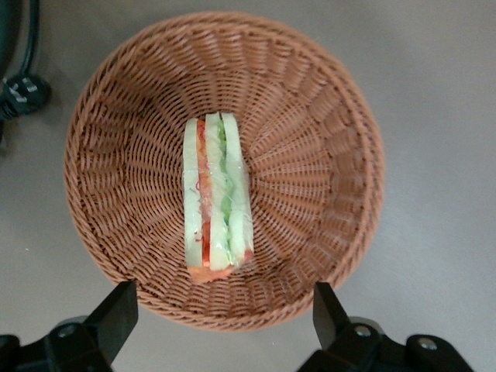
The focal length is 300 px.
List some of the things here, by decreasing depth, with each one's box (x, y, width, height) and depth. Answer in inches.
brown wicker basket: [65, 12, 319, 319]; 12.0 in
wrapped sandwich: [183, 113, 70, 170]; 9.5 in

